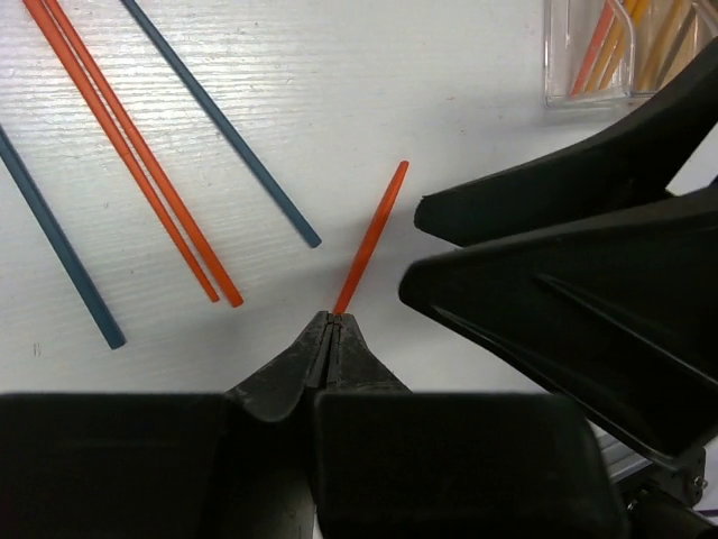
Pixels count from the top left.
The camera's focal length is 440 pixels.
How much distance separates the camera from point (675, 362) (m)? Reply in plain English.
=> 0.106 m, roughly.
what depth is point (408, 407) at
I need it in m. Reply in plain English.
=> Looks like 0.034 m.
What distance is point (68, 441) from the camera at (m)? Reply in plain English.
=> About 0.032 m.
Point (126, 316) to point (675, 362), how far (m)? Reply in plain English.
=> I'd say 0.228 m.
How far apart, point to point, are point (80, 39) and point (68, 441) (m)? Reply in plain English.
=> It's about 0.223 m.
